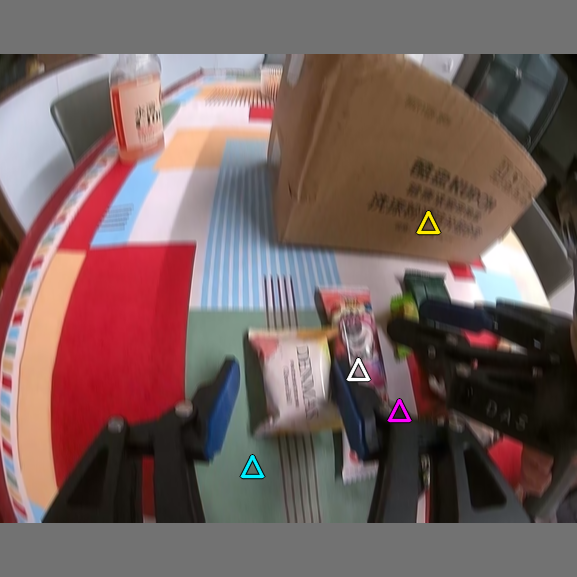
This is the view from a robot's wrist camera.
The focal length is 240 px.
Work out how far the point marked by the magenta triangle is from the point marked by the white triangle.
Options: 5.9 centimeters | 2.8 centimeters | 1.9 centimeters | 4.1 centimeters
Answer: 5.9 centimeters
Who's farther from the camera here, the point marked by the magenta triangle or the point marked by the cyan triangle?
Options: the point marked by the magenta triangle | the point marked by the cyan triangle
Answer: the point marked by the cyan triangle
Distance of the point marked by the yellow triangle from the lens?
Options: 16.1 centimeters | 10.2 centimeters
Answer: 16.1 centimeters
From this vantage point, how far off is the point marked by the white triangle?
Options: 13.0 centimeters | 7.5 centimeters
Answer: 13.0 centimeters
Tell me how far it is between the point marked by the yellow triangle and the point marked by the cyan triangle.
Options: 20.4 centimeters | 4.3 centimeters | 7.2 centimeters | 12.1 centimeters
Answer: 20.4 centimeters
